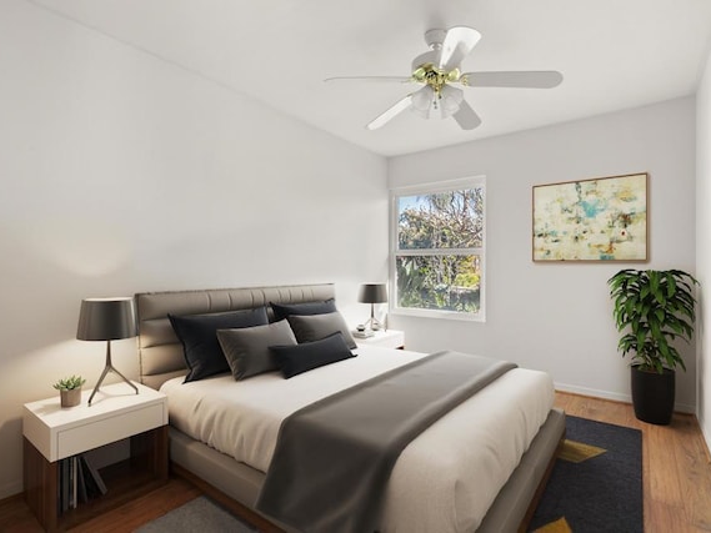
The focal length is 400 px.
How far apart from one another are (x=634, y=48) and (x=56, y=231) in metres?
3.78

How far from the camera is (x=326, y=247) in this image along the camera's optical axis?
4.33 m

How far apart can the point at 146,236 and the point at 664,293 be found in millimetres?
3932

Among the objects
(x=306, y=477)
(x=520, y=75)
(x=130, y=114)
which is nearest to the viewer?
(x=306, y=477)

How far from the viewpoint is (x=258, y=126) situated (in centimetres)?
357

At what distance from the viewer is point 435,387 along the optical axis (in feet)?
7.40

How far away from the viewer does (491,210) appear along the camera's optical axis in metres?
4.41

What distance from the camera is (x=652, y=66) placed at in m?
2.83

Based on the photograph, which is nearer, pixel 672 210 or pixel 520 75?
pixel 520 75

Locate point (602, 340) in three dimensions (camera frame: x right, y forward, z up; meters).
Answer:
(2.33, 3.73, -0.69)

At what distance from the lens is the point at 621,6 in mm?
2194

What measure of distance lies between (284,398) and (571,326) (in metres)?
3.03

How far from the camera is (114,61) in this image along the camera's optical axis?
264 centimetres

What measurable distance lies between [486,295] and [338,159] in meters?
2.24

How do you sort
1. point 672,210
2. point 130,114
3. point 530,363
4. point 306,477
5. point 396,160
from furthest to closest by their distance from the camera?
point 396,160 → point 530,363 → point 672,210 → point 130,114 → point 306,477

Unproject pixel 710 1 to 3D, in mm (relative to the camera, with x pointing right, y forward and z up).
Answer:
(1930, 2137, 1439)

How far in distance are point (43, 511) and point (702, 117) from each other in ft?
16.0

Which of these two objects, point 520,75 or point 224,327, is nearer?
point 520,75

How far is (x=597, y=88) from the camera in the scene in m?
3.17

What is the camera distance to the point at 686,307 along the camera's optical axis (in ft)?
10.2

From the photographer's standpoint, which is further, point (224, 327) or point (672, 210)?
point (672, 210)

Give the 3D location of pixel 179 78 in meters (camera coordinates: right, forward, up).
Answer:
(-1.29, 2.99, 1.38)

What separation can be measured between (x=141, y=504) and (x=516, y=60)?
3.56m
